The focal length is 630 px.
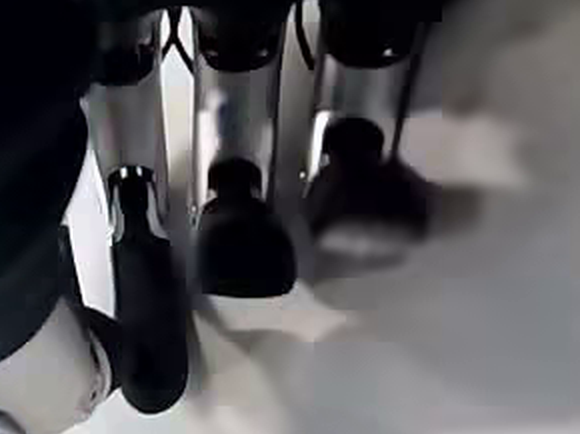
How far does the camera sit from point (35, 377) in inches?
4.32

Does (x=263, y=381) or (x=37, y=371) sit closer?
(x=37, y=371)

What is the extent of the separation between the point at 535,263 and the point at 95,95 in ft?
0.336

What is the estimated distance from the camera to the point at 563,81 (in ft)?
0.420

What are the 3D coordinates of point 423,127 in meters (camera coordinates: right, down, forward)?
(0.025, -0.017, 0.136)

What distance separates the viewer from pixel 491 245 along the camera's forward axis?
0.126 metres

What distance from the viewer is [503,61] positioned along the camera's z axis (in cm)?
13.8

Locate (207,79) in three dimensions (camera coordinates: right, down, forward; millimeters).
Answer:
(-17, -28, 129)

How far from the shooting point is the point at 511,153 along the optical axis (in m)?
0.130

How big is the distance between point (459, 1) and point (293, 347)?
0.083 meters

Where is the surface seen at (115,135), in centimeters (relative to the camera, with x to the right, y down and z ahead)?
(-4.5, -2.2, 16.1)

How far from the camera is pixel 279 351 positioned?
0.147 meters

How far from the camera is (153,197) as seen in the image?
0.572 feet

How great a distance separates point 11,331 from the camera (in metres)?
0.088

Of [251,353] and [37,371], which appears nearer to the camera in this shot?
[37,371]

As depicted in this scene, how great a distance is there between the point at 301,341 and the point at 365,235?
30mm

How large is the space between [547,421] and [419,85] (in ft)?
0.232

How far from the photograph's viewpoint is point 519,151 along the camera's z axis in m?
0.129

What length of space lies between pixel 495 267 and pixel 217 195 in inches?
2.15

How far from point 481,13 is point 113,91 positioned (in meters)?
0.081
